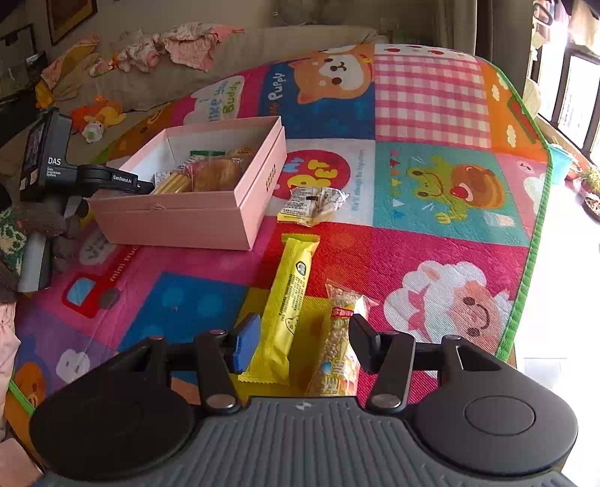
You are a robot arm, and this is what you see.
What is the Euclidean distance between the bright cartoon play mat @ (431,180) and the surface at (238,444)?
approximately 37.7 cm
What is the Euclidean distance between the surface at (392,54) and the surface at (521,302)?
approximately 45.9 cm
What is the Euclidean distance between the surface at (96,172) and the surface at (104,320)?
approximately 15.5 cm
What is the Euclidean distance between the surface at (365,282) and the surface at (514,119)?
approximately 41.6 cm
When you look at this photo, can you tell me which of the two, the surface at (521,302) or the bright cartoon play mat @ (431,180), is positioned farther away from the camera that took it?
the bright cartoon play mat @ (431,180)
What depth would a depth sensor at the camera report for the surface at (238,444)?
approximately 4.3 cm
